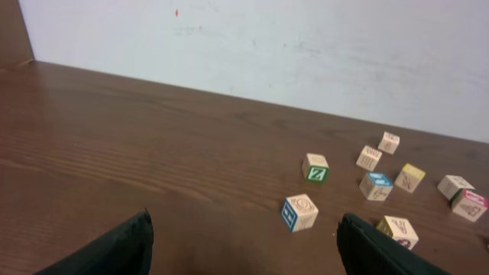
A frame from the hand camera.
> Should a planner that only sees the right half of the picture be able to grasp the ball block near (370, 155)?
yes
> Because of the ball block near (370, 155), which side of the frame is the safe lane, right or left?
left
